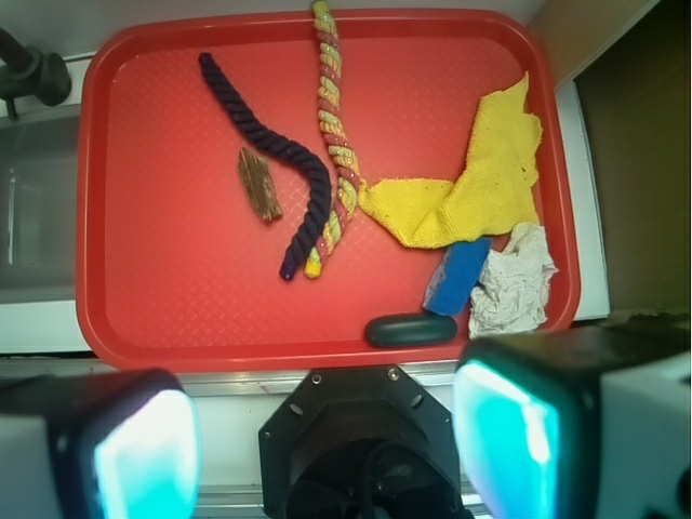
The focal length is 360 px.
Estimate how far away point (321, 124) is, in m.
0.291
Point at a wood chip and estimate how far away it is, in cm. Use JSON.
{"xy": [261, 184], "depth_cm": 28.7}
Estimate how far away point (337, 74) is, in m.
0.291
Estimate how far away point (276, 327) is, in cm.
28.4
